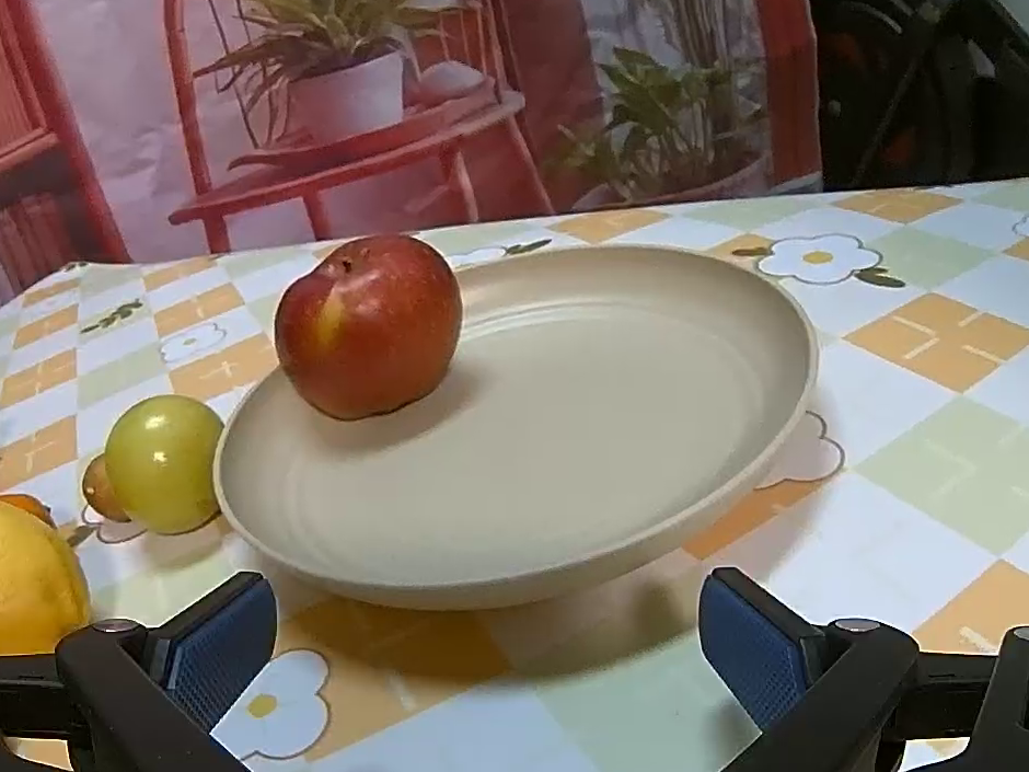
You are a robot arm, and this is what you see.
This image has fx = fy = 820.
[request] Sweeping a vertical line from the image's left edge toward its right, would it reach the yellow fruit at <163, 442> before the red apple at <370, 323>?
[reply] yes
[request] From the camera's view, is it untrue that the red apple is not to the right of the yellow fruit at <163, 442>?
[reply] yes
